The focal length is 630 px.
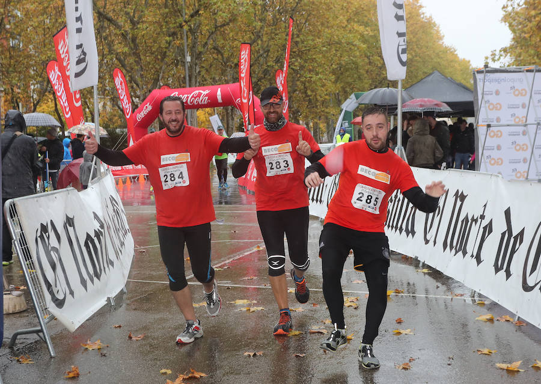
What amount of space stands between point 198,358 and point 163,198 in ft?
4.64

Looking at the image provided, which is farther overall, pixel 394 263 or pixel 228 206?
pixel 228 206

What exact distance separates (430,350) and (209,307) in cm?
210

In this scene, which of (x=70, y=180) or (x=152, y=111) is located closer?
(x=70, y=180)

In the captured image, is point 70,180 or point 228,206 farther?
point 228,206

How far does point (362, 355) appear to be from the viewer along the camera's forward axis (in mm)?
4719

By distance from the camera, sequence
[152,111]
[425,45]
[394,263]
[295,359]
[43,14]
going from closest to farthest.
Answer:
[295,359] → [394,263] → [152,111] → [43,14] → [425,45]

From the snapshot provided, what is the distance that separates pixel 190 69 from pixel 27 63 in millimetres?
11124

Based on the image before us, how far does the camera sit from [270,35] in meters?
39.7

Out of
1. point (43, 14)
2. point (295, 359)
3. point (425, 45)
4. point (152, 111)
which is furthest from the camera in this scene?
point (425, 45)

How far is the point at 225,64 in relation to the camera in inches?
1531

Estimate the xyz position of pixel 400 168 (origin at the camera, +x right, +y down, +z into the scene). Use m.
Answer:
(1.01, -0.18, 4.95)

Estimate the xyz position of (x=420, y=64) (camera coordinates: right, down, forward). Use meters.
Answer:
(15.07, -12.87, 63.78)

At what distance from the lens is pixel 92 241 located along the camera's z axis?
21.0 feet

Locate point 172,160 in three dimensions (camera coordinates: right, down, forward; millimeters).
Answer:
(-851, -276, 5492)

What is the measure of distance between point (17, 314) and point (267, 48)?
34.4m

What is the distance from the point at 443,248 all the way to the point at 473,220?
0.88 meters

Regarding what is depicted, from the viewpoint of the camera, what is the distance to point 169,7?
33.2 metres

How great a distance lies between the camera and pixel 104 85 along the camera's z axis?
44344 millimetres

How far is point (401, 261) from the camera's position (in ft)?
29.1

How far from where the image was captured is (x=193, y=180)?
548 cm

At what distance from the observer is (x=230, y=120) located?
4394 centimetres

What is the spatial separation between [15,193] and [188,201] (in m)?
4.36
